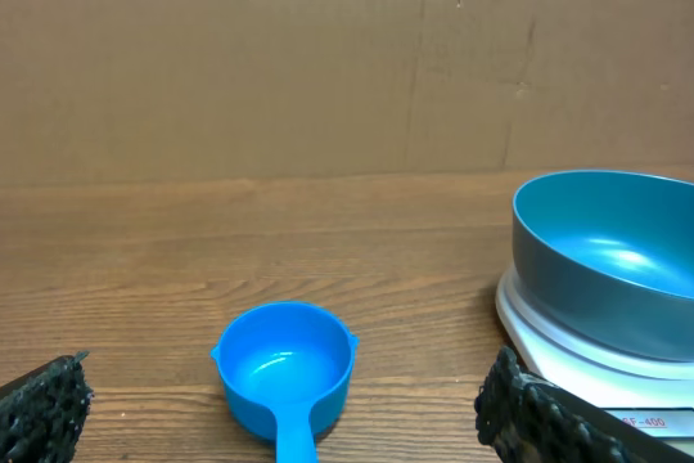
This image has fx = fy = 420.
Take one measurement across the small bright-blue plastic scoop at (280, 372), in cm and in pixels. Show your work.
True size ≈ 9.1 cm
Edges: (252, 431), (313, 305)
Apparent size = √((313 − 252)² + (431 − 305)²) = 140 px
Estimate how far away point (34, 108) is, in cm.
56.3
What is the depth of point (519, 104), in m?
0.566
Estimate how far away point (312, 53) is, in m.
0.531
